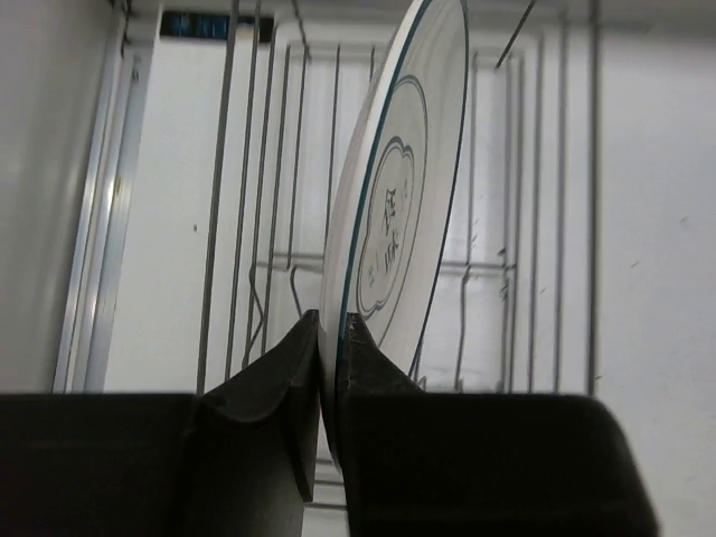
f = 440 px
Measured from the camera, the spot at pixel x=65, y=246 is 0.430 meters away.
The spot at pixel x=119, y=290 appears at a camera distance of 0.404 meters.
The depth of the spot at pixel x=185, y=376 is 0.393 meters.
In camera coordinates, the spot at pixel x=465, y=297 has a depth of 0.389 meters.
